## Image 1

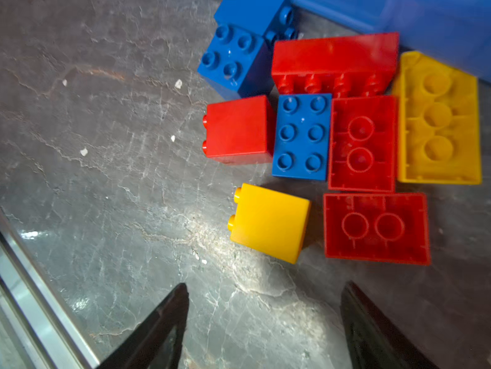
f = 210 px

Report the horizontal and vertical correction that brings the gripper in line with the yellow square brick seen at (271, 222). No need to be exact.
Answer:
The offset is 4 millimetres to the right and 18 millimetres up.
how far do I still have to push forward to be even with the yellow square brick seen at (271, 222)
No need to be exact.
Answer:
The yellow square brick seen at (271, 222): 29 millimetres.
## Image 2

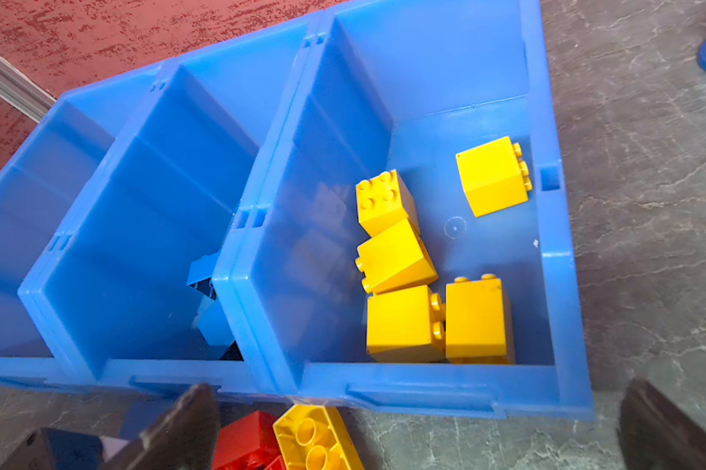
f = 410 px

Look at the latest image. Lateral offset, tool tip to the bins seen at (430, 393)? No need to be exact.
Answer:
7 millimetres to the right, approximately.
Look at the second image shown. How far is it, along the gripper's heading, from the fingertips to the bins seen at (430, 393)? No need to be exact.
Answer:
The bins seen at (430, 393) are 60 millimetres ahead.
